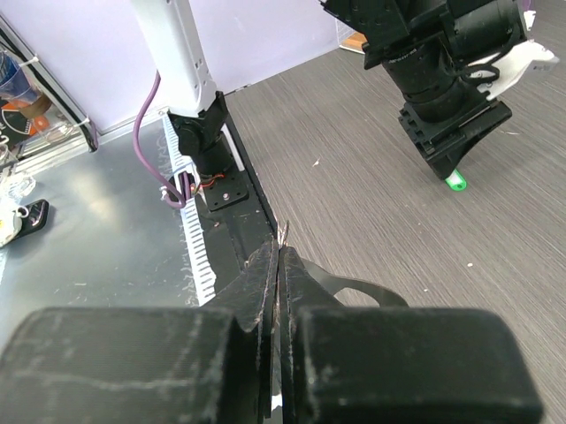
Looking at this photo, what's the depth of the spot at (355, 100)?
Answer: 65.6 cm
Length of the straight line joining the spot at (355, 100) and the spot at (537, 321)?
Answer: 46.2 cm
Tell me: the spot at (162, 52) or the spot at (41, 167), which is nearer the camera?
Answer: the spot at (162, 52)
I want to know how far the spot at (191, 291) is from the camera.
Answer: 48.2 cm
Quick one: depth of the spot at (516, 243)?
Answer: 40.8 cm
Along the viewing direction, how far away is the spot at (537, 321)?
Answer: 35.2 cm
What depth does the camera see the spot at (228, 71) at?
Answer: 82.3 cm
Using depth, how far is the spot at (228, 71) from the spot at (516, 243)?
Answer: 69.3 cm
